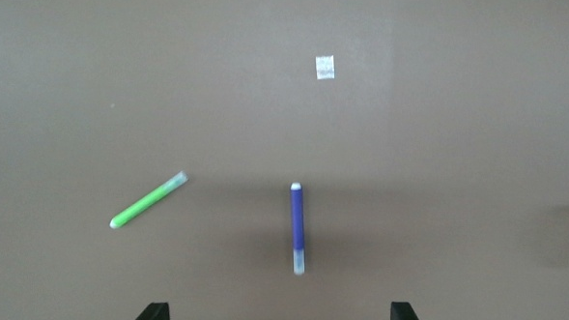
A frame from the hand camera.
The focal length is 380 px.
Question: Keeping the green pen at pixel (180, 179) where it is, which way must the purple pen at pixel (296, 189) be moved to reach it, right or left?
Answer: left

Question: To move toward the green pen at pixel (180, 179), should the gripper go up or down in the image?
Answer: up

